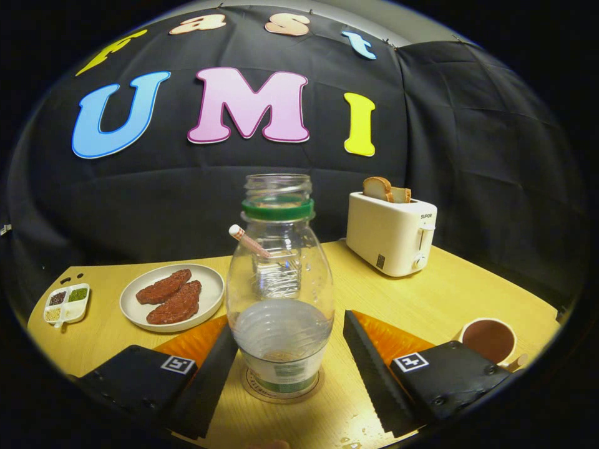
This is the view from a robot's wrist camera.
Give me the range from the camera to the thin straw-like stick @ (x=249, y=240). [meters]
0.094 m
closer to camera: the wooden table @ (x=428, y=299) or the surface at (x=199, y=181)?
the wooden table @ (x=428, y=299)
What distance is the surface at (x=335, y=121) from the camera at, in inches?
24.5 in
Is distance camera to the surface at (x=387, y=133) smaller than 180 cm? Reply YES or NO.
YES
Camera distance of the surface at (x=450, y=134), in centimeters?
70.0 cm
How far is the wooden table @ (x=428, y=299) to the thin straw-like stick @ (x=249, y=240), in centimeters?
35.2 cm
